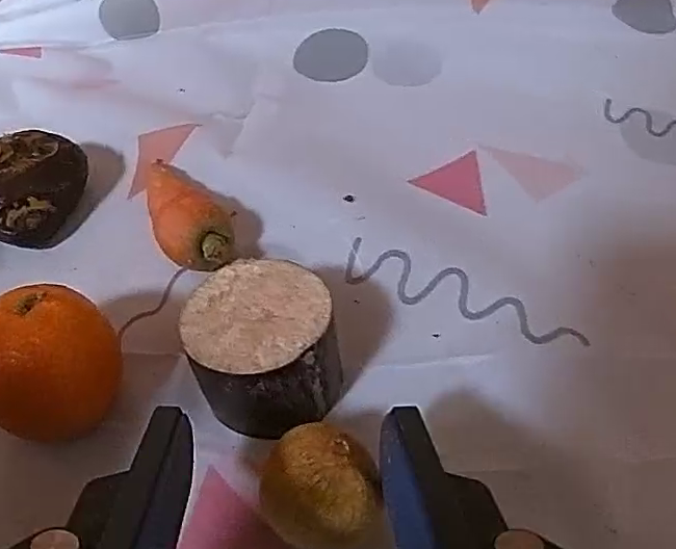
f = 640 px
**The point at <661, 371> further away than the small yellowish fruit @ <320, 488>?**
Yes.

**Which is nearer to the camera, would you say: the patterned cloth @ <661, 204> or the cut dark cane stub @ <264, 347>?**
The cut dark cane stub.

**How far away from the viewer does the carrot @ <188, 212> sit?**
Approximately 17.7 centimetres.

